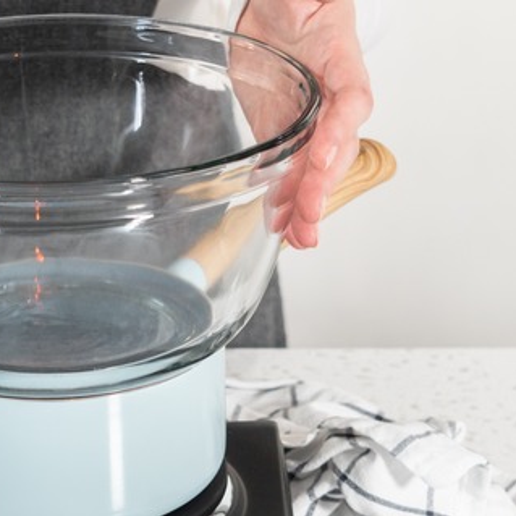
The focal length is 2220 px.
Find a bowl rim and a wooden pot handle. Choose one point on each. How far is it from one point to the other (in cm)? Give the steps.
Bowl rim: pixel (21, 183), depth ≈ 98.0 cm
Wooden pot handle: pixel (251, 212), depth ≈ 104.7 cm
Gap across the image ≈ 10.7 cm
Depth gap = 104.7 - 98.0 = 6.7 cm
Total distance = sqrt(gap across the image^2 + depth gap^2) = sqrt(10.7^2 + 6.7^2) = 12.6 cm
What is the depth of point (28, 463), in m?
1.073
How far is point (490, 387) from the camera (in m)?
1.408
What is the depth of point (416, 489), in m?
1.224
